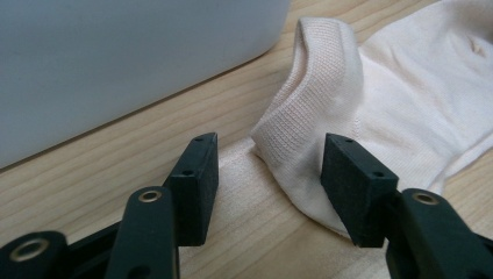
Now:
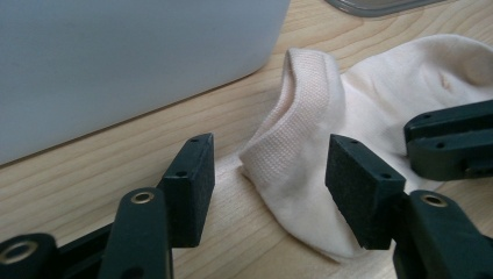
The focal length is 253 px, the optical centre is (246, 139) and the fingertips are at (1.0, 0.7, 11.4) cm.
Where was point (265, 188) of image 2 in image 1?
[277, 168]
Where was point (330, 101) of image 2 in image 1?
[346, 73]
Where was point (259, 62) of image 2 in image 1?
[270, 40]
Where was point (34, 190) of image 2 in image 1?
[52, 183]
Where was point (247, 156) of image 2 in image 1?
[258, 134]
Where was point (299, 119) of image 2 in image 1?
[312, 93]
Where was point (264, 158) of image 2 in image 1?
[276, 136]
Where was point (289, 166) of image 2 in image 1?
[302, 144]
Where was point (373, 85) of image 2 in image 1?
[393, 55]
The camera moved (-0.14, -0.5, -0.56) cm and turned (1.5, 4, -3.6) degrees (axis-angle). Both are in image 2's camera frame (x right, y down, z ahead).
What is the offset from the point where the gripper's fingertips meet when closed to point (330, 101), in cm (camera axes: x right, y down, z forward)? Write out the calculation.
In image 1: (346, 73)
Lens distortion: small
With the camera's turn undone = (346, 73) rotated by (-1.5, -4, 3.6) degrees = (329, 87)
Disparity in y = 87 - 101 = -14 px
Pixels from centre = 87 - 139 = -52 px
Depth = (focal length * move down - pixels from centre * move ahead) / disparity = (253 * (-0.5) - (-52) * (-0.56)) / (-14) = (-126.5 - 29.12) / (-14) = -155.62 / (-14) = 11.1 cm
Right of the camera = (x - centre x) * depth / focal length = (330 - 246) * 11.1 / 253 = 3.7 cm
Down from the camera = (y - centre y) * depth / focal length = (101 - 139) * 11.1 / 253 = -1.7 cm
From the fingertips = (right, down, depth) - fingertips = (3.7, -1.7, 11.1) - (1.0, 0.7, 11.4) = (2.7, -2.4, -0.3) cm
Between the fingers? no
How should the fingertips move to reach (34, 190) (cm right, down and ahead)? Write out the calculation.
In image 1: (52, 183)
Lens distortion: small
With the camera's turn undone = (52, 183) rotated by (-1.5, -4, 3.6) degrees = (19, 179)
Disparity in x = 19 - 34 = -15 px
Pixels from centre = 19 - 246 = -227 px
Depth = (focal length * move right - pixels from centre * move ahead) / disparity = (253 * (-0.14) - (-227) * (-0.56)) / (-15) = (-35.42 - 127.12) / (-15) = -162.54 / (-15) = 10.8 cm
Right of the camera ≈ -9.2 cm
Down from the camera ≈ 2.2 cm
From the fingertips = (right, down, depth) - fingertips = (-9.2, 2.2, 10.8) - (1.0, 0.7, 11.4) = (-10.2, 1.5, -0.6) cm
Between the fingers? no
